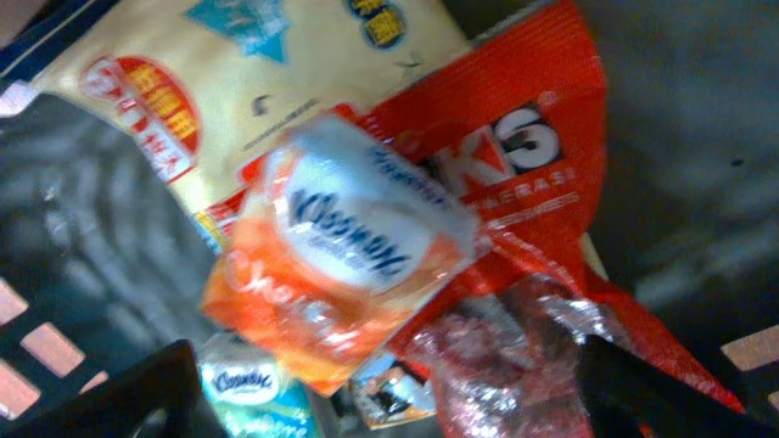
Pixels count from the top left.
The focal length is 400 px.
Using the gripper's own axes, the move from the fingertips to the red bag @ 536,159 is 4.2 cm to the right, 3.8 cm up and 3.7 cm forward.
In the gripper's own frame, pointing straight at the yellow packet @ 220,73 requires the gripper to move up.
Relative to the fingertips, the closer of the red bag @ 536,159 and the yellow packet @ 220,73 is the red bag.
